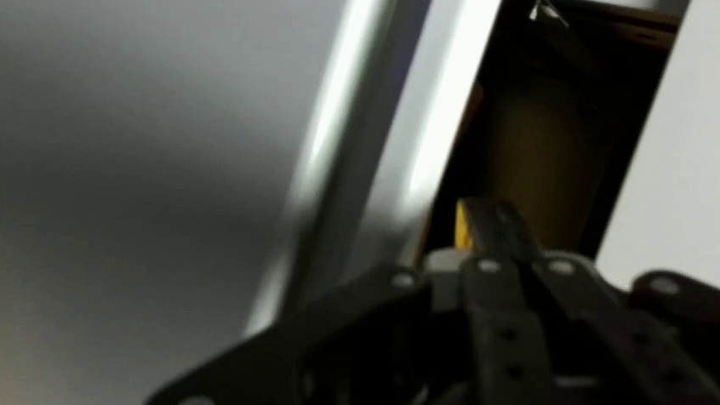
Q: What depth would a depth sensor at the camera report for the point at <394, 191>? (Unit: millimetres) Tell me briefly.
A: About 172 millimeters from the camera.
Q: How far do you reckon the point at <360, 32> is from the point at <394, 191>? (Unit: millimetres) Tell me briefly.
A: Just about 44 millimeters.
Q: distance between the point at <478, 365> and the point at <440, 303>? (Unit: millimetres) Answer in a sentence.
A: I'd say 34 millimeters.
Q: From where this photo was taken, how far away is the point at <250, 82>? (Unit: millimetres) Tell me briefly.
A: 186 millimeters or so.
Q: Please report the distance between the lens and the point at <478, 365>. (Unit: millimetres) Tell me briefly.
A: Approximately 89 millimeters.
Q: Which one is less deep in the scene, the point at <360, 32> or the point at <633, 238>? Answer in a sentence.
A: I'd say the point at <360, 32>.
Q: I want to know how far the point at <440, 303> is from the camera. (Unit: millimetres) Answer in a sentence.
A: I'd say 123 millimeters.
